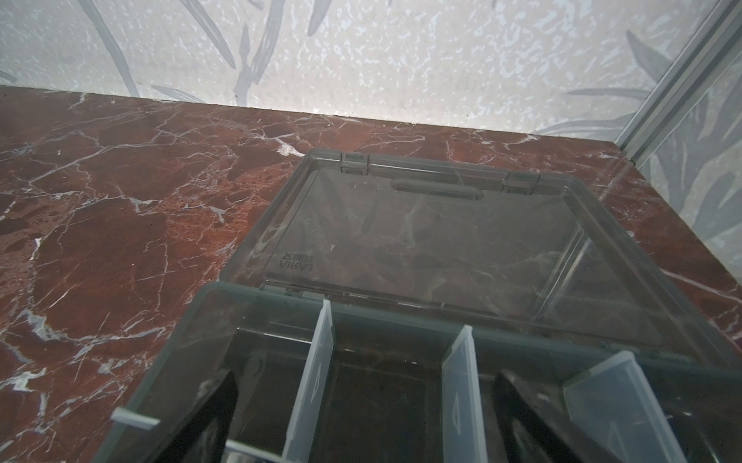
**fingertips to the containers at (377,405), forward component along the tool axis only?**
The containers at (377,405) is 0.03 m ahead.

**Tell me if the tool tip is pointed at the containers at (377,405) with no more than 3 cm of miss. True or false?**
false

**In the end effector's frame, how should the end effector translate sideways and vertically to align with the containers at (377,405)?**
You'd move 0.01 m right and 0.06 m down.

